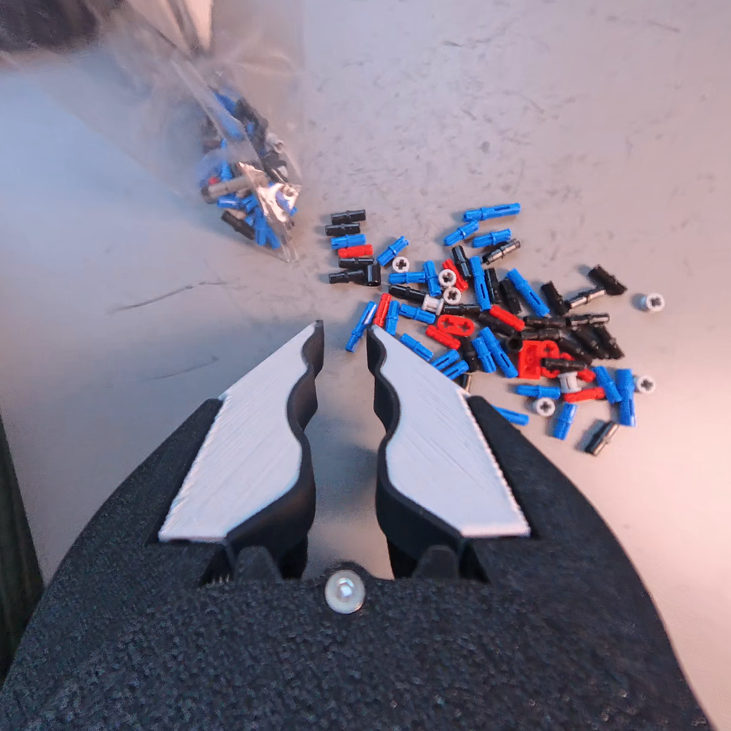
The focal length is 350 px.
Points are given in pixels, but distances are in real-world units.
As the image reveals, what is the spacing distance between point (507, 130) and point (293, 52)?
11.2cm

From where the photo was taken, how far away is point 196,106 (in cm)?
17.3

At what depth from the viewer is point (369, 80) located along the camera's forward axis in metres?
0.171

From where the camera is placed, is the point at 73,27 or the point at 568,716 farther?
the point at 73,27

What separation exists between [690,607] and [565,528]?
13.8 centimetres

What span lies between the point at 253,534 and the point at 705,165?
0.756ft

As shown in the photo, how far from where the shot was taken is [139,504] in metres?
0.066

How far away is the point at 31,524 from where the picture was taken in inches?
6.03

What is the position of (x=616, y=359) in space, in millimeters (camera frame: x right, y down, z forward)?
(103, -3, 153)

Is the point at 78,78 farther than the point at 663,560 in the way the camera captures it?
Yes

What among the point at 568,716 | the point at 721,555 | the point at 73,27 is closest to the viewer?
the point at 568,716

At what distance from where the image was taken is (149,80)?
174mm

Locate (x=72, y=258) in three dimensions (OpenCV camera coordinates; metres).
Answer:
(-0.143, -0.052, 0.165)

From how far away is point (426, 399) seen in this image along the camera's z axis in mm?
96

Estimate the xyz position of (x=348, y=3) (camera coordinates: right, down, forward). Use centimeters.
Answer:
(-0.9, -18.1, 17.5)

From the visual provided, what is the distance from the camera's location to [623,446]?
0.503 ft

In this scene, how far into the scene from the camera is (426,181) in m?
0.166

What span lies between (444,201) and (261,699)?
6.92 inches

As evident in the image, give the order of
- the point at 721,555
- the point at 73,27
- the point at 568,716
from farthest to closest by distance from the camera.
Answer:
the point at 73,27 > the point at 721,555 > the point at 568,716

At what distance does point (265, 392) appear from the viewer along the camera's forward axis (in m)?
0.096

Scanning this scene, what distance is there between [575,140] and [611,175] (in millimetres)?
23

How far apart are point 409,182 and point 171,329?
0.429 feet
